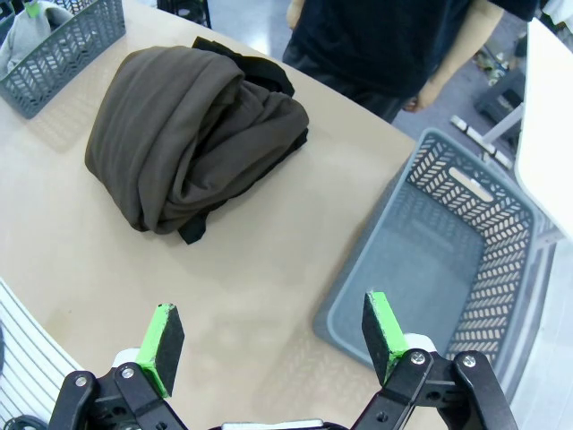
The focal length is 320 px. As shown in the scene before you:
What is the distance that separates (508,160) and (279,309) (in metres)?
2.02

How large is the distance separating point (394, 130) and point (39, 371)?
691 millimetres

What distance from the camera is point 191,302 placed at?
1.322ft

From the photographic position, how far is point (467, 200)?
457 mm

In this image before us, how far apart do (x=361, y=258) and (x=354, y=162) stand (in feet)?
0.76

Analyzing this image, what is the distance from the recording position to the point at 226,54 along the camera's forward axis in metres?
0.42

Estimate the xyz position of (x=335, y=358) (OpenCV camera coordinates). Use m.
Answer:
(0.064, 0.179, 0.405)

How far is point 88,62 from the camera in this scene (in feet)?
1.66

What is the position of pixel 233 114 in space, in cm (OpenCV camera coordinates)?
(-6.1, -12.4, 35.5)

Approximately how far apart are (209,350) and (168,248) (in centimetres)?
14.6

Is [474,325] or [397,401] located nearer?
[397,401]

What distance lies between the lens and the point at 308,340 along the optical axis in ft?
1.34

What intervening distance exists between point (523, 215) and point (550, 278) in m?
1.65

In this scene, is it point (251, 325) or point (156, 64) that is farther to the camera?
point (251, 325)

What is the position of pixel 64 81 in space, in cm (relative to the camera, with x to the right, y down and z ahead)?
(-42.5, -27.0, 47.7)

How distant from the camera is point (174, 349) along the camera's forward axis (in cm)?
11.5

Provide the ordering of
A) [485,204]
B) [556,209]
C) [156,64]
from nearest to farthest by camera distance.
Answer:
[156,64]
[485,204]
[556,209]

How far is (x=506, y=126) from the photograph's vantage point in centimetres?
151.7

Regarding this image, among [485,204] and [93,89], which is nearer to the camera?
[485,204]

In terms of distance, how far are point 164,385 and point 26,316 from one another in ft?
1.42

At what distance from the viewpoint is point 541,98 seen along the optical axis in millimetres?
706

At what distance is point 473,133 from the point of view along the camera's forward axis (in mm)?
1727

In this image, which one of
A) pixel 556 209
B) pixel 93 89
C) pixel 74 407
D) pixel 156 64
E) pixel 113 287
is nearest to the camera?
pixel 74 407
